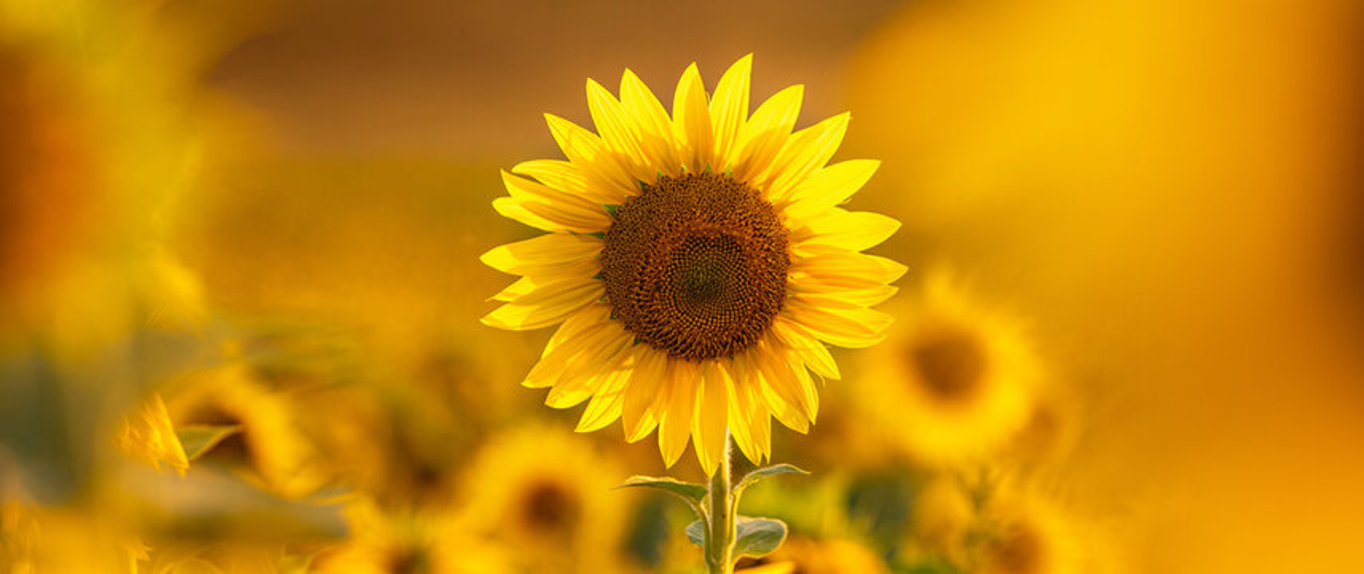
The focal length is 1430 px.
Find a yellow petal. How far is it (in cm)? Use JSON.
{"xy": [543, 252], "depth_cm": 60.2}
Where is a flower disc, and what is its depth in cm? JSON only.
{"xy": [696, 265], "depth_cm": 60.0}
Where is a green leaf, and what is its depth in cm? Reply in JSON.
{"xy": [669, 487], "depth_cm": 57.3}
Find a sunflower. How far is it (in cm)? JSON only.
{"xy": [693, 263], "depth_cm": 60.0}
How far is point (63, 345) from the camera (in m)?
0.735
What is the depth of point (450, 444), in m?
0.787
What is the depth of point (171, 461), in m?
0.750
